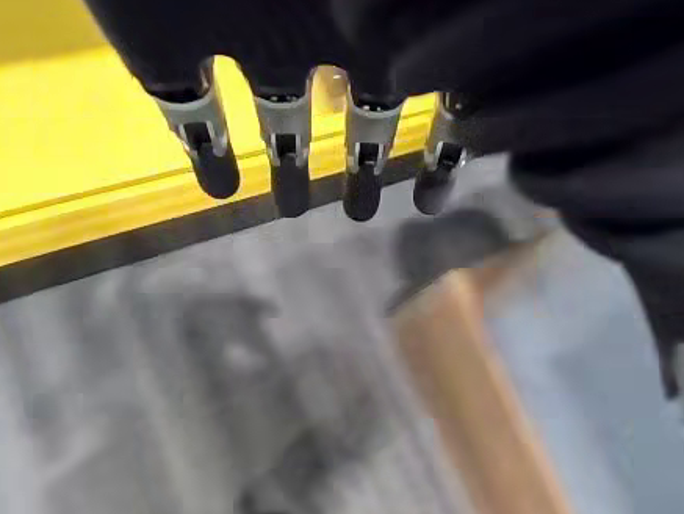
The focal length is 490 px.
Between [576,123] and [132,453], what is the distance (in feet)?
1.936

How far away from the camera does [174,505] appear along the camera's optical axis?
1.724 feet

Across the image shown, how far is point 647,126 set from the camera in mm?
65

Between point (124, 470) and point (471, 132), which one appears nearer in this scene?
point (471, 132)

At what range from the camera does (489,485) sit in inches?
20.68

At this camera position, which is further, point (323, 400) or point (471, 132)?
point (323, 400)

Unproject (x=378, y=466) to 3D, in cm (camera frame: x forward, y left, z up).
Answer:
(57.8, -4.5, -25.8)

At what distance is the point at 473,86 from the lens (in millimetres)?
70

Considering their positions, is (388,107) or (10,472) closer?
(388,107)

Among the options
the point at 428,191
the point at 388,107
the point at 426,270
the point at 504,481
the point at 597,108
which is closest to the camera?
the point at 597,108

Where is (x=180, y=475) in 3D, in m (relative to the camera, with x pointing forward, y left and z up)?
(0.537, 0.184, -0.249)

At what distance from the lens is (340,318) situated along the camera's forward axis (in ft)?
2.076

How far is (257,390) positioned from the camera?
1.914 ft

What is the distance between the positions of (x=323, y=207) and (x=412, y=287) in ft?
0.529

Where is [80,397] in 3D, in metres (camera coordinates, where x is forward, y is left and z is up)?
(0.546, 0.296, -0.159)

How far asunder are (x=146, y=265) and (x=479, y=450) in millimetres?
446

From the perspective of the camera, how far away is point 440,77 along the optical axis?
0.072 m

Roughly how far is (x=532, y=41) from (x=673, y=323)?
72mm

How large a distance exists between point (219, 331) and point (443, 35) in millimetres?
570

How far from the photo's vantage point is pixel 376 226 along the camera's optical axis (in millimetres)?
682

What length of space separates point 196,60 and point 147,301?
550 millimetres

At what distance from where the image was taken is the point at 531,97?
0.222 feet

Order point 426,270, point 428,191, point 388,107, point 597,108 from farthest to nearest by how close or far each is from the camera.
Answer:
point 426,270 → point 428,191 → point 388,107 → point 597,108
